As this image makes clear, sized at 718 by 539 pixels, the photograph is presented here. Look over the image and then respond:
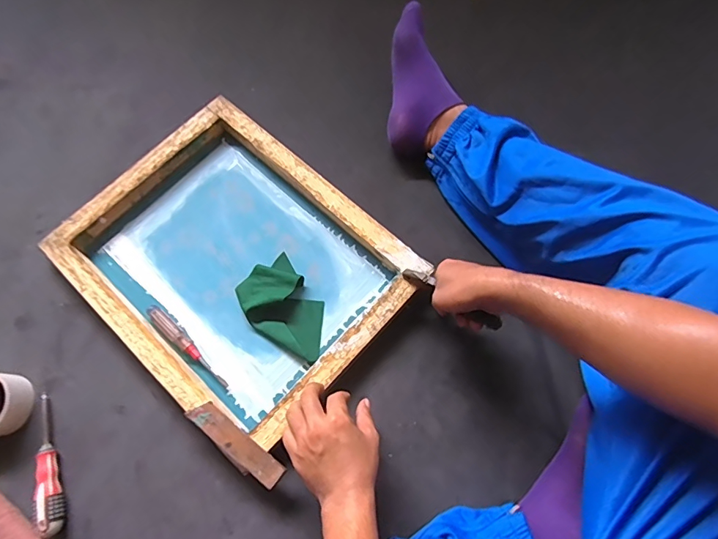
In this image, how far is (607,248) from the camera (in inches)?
20.31

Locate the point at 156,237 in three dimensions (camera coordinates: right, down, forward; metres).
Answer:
(-0.323, -0.051, 0.709)

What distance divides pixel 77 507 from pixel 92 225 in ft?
1.303

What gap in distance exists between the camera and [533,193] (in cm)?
58.7

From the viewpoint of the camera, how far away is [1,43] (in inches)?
31.89

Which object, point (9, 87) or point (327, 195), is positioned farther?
point (9, 87)

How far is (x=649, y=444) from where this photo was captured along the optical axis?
0.423 metres

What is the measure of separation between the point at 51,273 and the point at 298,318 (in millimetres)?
396

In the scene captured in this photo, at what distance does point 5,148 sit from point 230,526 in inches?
28.24

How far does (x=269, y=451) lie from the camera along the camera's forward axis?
1.890ft

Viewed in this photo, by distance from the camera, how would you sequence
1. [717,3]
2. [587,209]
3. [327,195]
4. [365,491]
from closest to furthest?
1. [365,491]
2. [587,209]
3. [327,195]
4. [717,3]

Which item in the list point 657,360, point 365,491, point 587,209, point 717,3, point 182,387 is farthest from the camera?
point 717,3

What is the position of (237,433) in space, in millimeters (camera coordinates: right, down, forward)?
(-158, 213, 579)

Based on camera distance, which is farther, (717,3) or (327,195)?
(717,3)

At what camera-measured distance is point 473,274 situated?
1.689 feet

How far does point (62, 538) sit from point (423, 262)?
1.970 feet

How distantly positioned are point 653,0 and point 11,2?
117.7 centimetres

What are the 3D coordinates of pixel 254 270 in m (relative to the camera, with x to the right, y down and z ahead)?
(-0.160, 0.002, 0.682)

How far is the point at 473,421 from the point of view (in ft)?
1.983

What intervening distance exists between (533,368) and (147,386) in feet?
1.802

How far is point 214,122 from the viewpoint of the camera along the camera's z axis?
2.414 ft

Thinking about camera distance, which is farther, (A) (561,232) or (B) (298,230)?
(B) (298,230)

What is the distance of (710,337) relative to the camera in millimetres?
345
